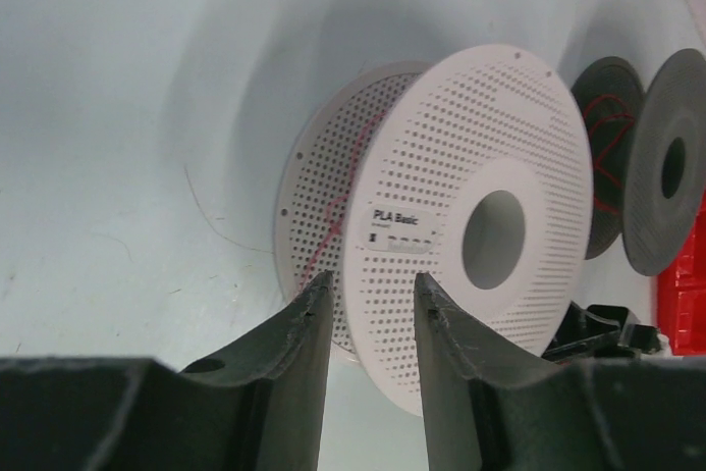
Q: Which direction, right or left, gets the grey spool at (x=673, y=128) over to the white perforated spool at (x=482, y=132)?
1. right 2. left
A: 2
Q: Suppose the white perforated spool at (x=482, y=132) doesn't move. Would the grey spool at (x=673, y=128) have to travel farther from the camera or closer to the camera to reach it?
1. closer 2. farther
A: 1
